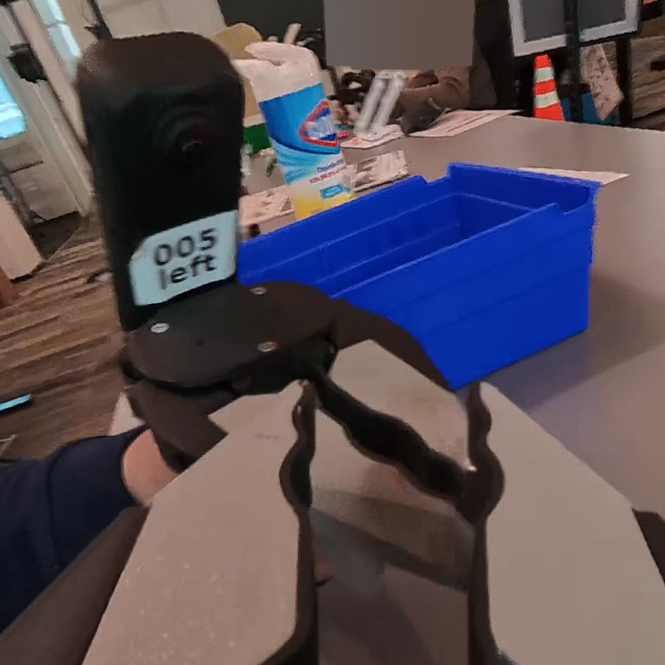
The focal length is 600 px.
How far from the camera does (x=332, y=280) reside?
1.833ft

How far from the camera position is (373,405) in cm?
17.9

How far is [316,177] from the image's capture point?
798 mm

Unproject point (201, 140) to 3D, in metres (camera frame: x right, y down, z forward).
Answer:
(-0.037, -0.054, 0.196)

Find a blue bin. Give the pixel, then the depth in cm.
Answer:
[460,263], 36.7 cm

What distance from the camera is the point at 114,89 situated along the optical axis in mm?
176

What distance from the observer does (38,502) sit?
0.31 metres

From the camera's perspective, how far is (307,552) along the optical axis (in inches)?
3.24

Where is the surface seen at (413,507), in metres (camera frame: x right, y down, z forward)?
(0.021, 0.045, 0.143)

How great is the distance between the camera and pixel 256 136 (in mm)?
1948

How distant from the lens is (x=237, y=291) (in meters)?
0.24
